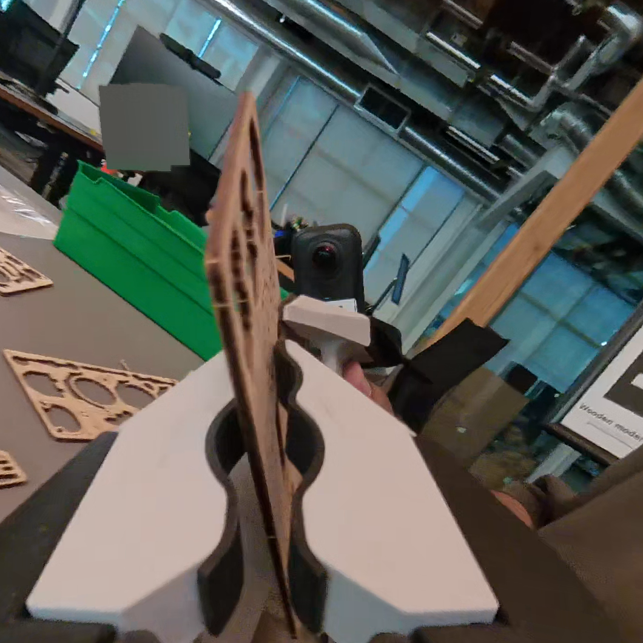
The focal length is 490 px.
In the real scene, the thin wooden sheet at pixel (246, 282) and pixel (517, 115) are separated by 517.4 cm, point to point.
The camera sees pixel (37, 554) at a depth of 6.3 cm.
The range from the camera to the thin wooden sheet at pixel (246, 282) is 8.9 cm.
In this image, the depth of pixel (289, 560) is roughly 8.0 cm.
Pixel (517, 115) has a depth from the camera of 469.5 cm.
